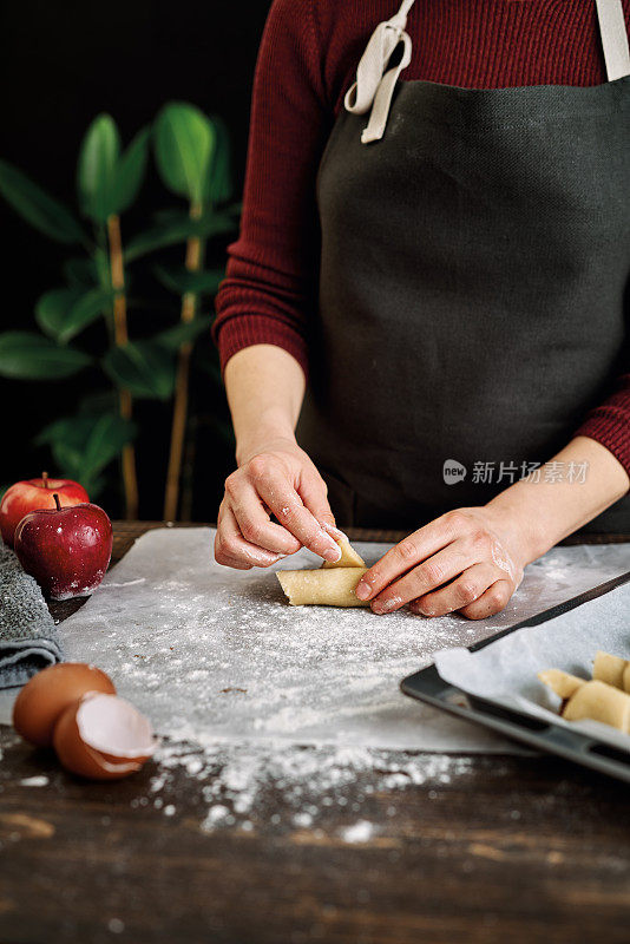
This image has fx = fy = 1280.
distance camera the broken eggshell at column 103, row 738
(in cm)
61.1 cm
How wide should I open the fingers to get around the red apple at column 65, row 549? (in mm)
62 mm
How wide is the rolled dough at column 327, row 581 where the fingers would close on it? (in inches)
1.7 in
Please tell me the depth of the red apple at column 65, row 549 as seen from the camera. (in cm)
81.5 cm
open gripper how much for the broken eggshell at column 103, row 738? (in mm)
40 mm
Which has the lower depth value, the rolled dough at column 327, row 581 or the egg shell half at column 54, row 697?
the egg shell half
